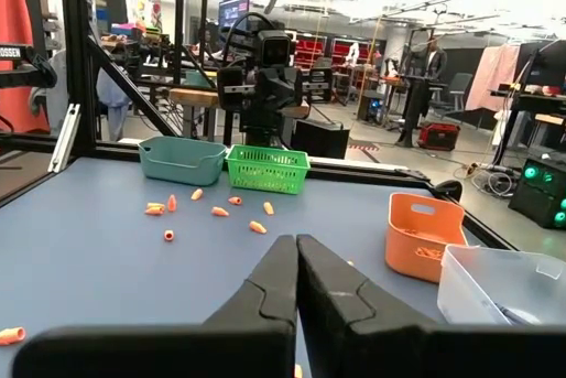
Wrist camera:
Input: Is the orange tray at (426,218) on the right-hand or left-hand side of the green basket at (269,170) in this picture?
Output: right
Input: For grasp planning: is the width of the green basket at (269,170) more than 7.2 inches? Write 1 for yes and 0 for no.
Output: 0
